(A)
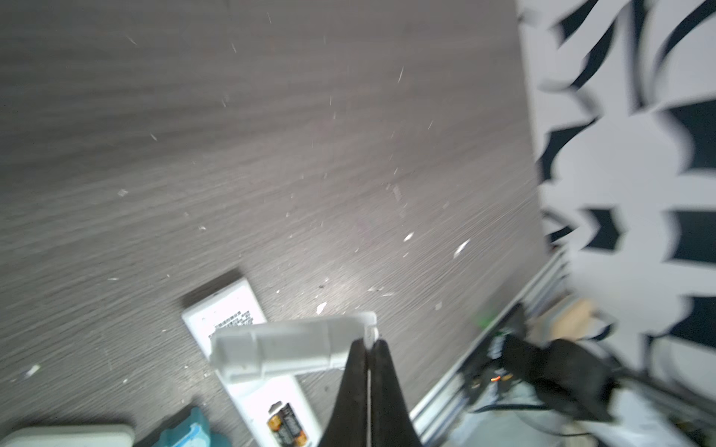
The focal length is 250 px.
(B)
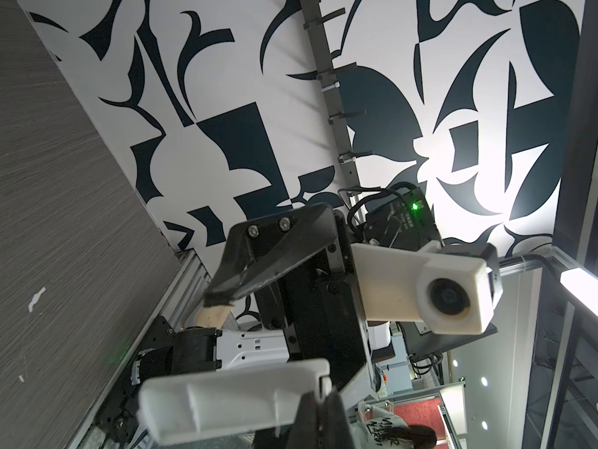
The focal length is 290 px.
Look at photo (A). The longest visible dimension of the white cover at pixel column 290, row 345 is 6.3 centimetres.
